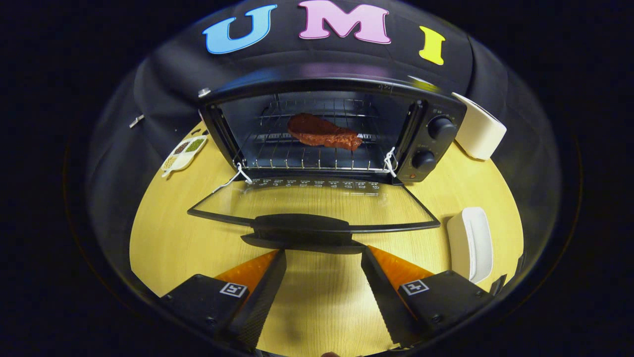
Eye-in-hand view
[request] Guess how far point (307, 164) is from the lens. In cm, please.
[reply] Point (307, 164) sits about 26.5 centimeters away.
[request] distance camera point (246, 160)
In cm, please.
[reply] 25.6 centimeters from the camera.
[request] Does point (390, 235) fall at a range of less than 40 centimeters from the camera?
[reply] Yes.
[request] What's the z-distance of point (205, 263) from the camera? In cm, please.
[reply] Around 18.4 centimeters.
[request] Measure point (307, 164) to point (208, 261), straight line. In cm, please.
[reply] 25.5 centimeters
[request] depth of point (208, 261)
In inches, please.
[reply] It's 7.4 inches away.
